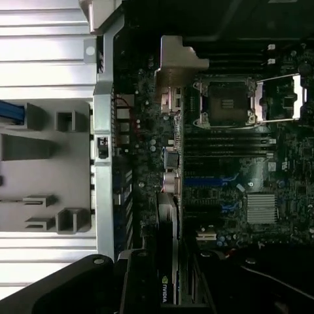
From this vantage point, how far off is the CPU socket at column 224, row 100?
389 mm.
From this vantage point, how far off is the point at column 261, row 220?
389 mm.
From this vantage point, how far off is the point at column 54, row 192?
404 mm.
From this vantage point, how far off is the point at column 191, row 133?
391 mm.
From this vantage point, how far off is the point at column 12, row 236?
410 mm.
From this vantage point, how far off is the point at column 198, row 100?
390 mm.
